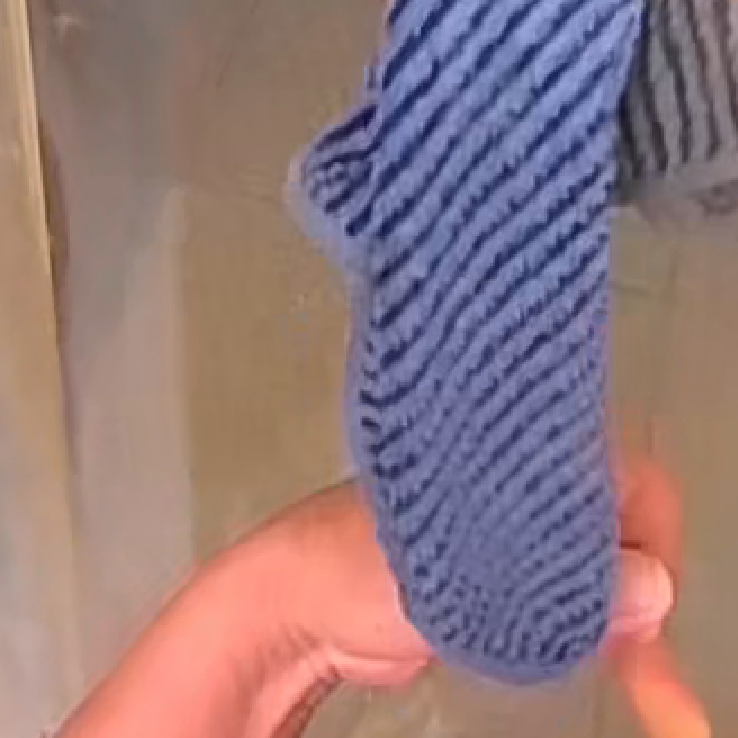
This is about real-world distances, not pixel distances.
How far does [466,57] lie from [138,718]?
8.82 inches

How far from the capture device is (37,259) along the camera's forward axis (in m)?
0.591

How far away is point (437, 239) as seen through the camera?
287mm

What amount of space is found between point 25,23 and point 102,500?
382mm

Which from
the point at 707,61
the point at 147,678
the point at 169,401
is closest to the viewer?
the point at 707,61

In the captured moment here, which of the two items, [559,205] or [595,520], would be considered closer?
[559,205]

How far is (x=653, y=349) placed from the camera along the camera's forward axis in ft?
2.583

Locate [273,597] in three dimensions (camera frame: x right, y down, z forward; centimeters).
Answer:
(-2.8, 6.5, 41.9)

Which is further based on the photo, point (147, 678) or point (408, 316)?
point (147, 678)

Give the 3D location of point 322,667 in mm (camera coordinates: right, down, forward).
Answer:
(-14, 86, 426)

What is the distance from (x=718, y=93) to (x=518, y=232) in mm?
48

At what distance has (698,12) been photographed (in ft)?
0.905

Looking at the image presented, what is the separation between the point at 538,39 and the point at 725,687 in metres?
0.598

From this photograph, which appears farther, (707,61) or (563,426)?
(563,426)

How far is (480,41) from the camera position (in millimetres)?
266

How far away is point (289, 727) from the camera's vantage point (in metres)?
0.429

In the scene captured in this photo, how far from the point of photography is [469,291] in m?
0.297

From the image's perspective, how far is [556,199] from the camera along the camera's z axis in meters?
0.282

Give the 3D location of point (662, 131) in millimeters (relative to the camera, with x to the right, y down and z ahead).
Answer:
(60, -49, 298)

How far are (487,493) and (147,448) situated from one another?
19.96 inches

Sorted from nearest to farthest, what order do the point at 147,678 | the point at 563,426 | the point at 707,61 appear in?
the point at 707,61, the point at 563,426, the point at 147,678

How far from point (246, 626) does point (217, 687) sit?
0.061 feet

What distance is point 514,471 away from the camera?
32.7 cm
